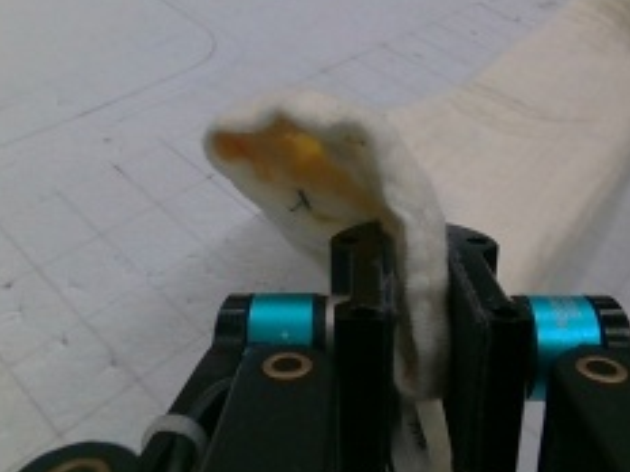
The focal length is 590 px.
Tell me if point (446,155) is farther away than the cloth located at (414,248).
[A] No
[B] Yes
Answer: B
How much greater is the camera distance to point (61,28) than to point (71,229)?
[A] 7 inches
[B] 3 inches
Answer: B
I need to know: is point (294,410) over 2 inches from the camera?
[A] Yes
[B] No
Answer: A
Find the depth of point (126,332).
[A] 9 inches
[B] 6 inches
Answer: B
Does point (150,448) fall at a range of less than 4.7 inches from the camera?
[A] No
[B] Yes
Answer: B
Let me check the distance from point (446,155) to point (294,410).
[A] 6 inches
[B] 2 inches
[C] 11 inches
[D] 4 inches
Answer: A
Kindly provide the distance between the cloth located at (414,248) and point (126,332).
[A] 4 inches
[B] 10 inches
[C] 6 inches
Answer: A
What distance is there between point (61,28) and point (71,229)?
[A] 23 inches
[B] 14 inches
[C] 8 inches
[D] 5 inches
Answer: D
